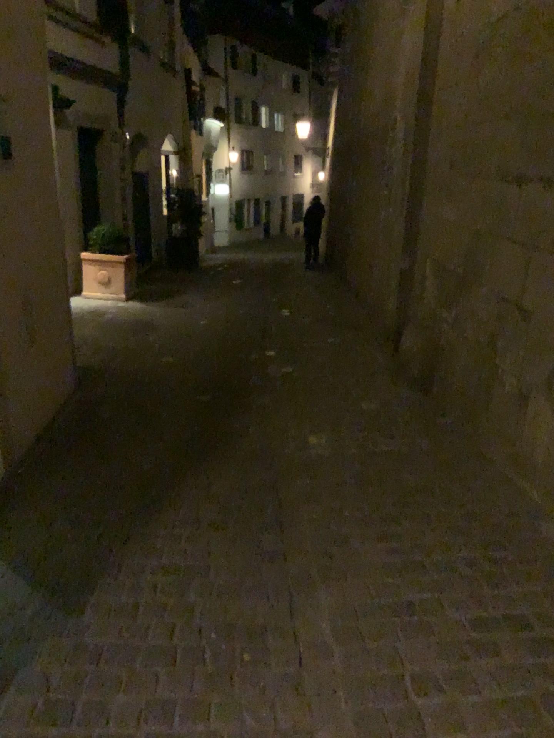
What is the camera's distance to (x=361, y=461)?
329cm

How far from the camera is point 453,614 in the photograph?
6.90 feet

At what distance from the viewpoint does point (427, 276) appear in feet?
14.3

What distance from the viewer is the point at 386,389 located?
4434 millimetres

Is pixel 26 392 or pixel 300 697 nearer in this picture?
pixel 300 697

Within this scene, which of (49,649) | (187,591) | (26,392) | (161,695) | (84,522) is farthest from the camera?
(26,392)

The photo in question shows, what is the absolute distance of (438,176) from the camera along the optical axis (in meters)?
4.39

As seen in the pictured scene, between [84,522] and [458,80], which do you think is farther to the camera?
[458,80]

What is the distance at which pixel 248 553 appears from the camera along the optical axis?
8.01 feet

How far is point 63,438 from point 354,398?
1.94 m

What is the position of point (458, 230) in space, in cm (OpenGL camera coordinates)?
(116, 83, -392)

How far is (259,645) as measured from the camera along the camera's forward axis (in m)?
1.96

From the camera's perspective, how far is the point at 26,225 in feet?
10.1

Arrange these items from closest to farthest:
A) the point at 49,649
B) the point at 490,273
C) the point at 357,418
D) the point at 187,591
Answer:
the point at 49,649 < the point at 187,591 < the point at 490,273 < the point at 357,418

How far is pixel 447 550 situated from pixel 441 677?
673mm

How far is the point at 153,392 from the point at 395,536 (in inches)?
88.0

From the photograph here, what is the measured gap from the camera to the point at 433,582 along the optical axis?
2.27 m

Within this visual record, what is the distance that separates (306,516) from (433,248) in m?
2.40

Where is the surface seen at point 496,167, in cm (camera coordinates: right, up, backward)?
(119, 105, -333)

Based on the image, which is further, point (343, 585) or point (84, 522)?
point (84, 522)

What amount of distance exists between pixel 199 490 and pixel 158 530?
40cm

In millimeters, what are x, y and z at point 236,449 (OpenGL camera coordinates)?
(-217, -492, -3414)

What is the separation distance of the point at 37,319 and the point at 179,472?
1.11 metres
